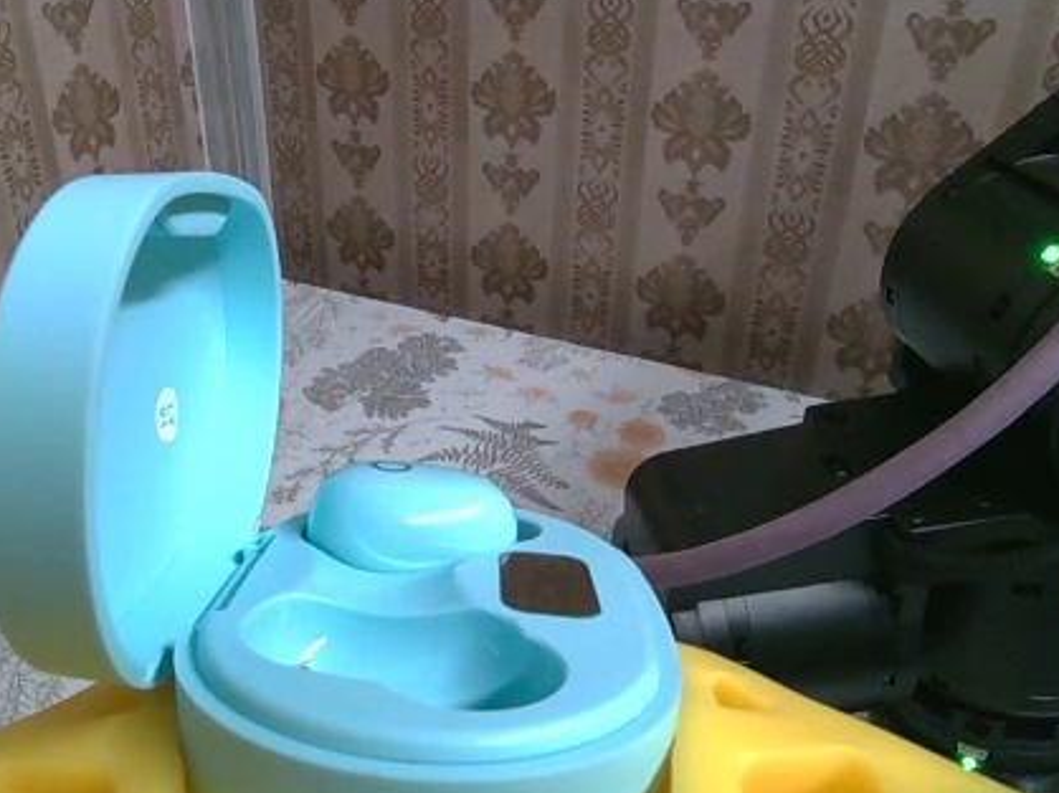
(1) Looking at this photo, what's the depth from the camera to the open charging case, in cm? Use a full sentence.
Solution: The open charging case sits 6.0 cm from the camera.
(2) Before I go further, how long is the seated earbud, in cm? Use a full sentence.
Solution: The overall length of the seated earbud works out to 2.1 cm.
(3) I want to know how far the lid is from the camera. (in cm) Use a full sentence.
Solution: The estimated depth of the lid from the camera is 8.6 cm.
